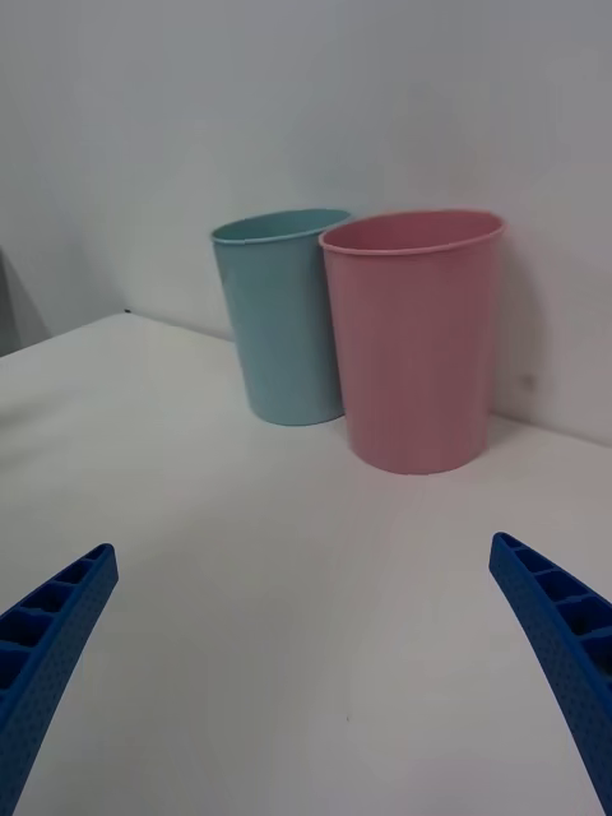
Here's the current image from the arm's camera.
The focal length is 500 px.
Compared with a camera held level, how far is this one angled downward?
30 degrees
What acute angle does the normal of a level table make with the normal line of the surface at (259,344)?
87 degrees
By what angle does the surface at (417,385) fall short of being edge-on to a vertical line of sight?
1 degree
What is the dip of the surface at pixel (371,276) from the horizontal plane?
83 degrees
